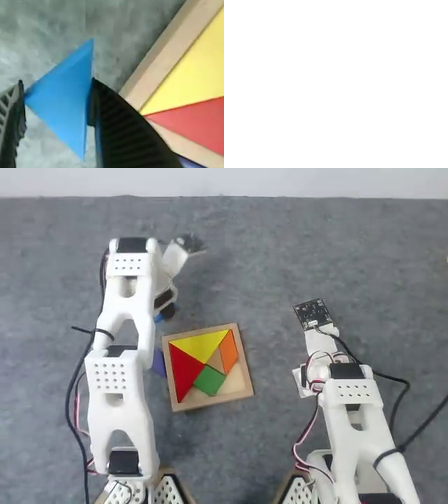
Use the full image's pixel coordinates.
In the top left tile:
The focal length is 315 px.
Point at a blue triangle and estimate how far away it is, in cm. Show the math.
Location: (66, 96)
Endpoints: (25, 95), (89, 99)
Apparent size = sqrt((89 - 25)^2 + (99 - 95)^2) = 64 px
Physical size: about 2.6 cm
Distance = focal length * physical size / apparent size = 315 * 2.6 / 64 = 12.8 cm
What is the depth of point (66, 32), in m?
0.147
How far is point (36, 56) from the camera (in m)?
0.153
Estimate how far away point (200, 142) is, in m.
0.158
